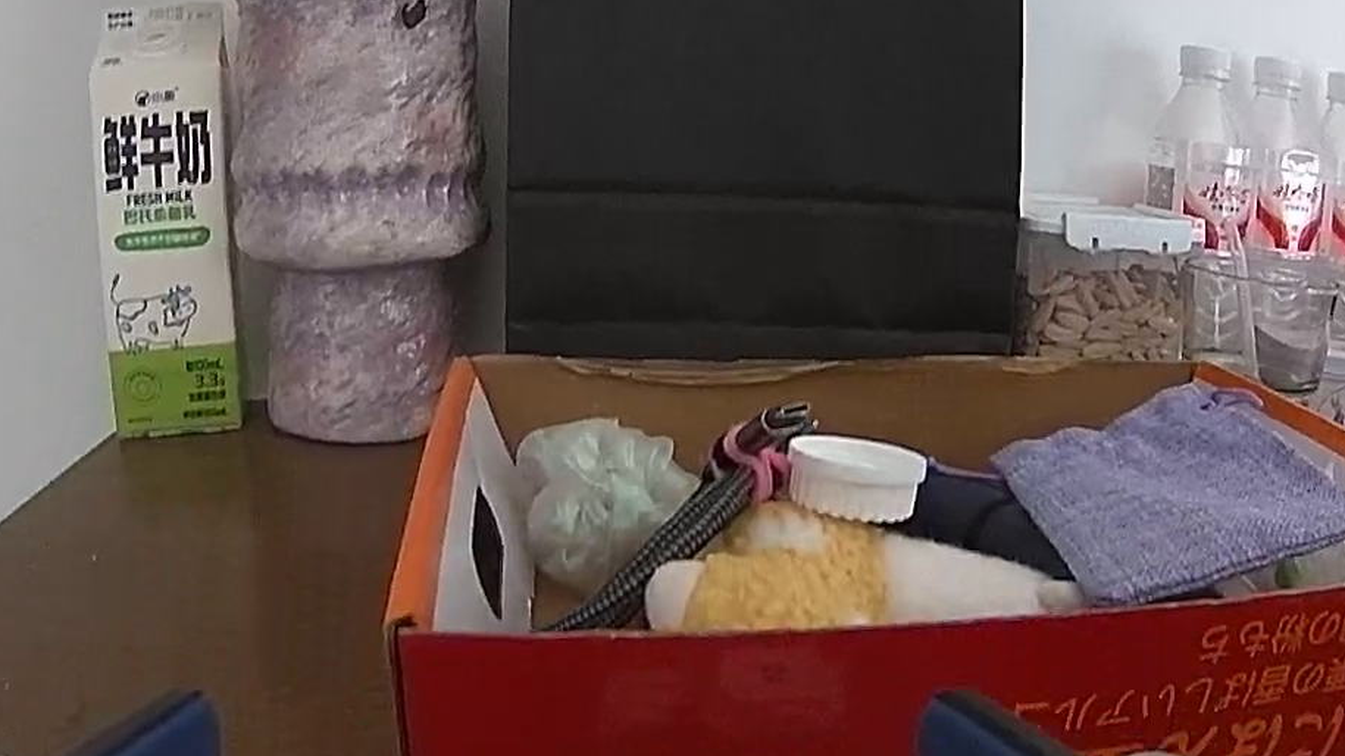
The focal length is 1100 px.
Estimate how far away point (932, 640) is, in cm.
21.4
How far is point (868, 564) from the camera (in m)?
0.288
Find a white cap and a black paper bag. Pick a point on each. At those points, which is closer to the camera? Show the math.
White cap: at (869, 481), depth ≈ 29.9 cm
Black paper bag: at (763, 90), depth ≈ 50.4 cm
Comparison: 29.9 < 50.4
Closer: white cap
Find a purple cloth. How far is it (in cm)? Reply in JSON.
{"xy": [1186, 494], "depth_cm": 29.6}
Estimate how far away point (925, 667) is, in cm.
21.6
